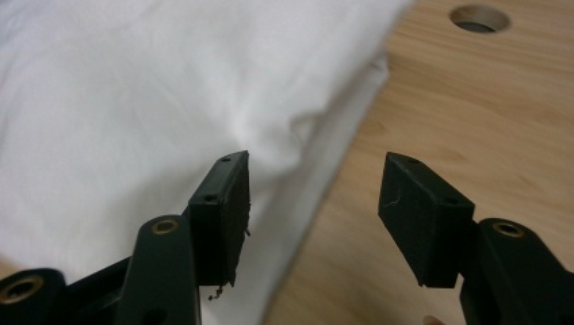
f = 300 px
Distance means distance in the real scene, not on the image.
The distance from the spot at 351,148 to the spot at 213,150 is 0.085 meters.
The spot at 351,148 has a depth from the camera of 0.183 meters.
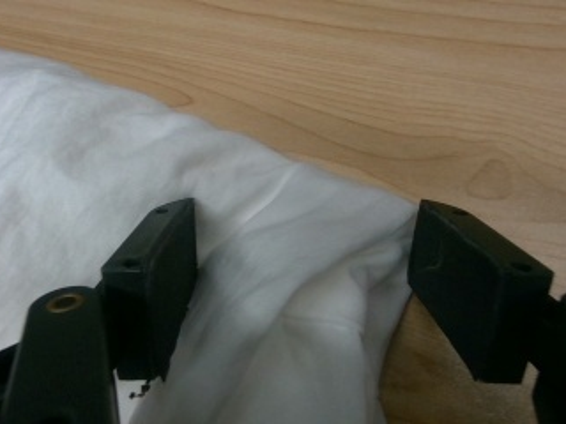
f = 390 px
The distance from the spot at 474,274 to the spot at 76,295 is 0.072 meters.
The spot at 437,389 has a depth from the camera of 0.098 meters.
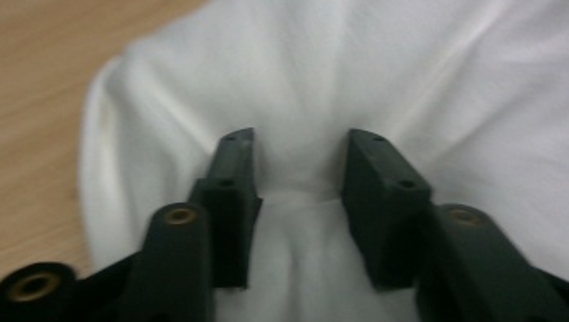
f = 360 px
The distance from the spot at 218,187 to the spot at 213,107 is 0.043 meters.
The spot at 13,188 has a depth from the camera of 0.160 meters.
